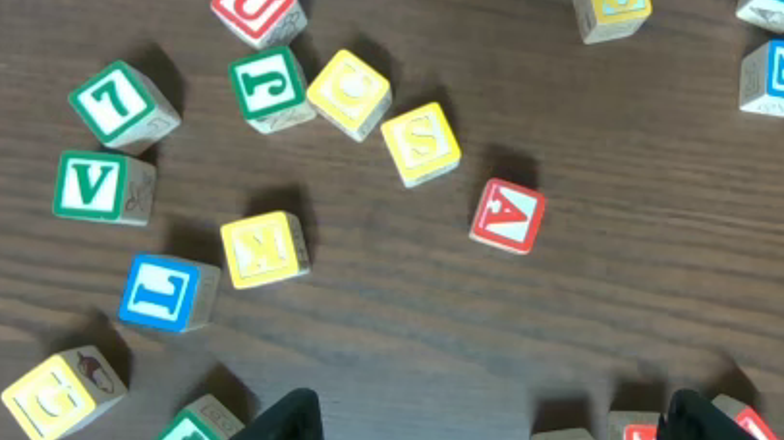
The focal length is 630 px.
In the camera image, which side of the block seen at (68, 390), left or right, is the one farther from the gripper?
A) left
B) right
A
In a mirror-image copy of this picture, where would the block seen at (68, 390) be relative to the red-rimmed cube seen at (506, 215): left or right?
A) left
B) right
B
